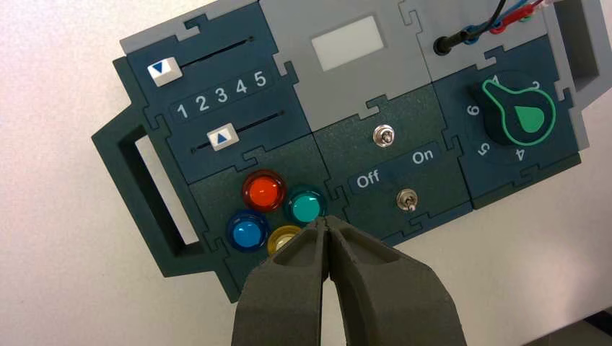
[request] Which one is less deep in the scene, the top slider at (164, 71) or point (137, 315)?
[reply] top slider at (164, 71)
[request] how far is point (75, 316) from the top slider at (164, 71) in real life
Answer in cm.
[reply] 28.7
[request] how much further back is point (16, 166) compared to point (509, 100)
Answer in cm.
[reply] 7.5
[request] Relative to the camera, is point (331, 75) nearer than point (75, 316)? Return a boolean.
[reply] True
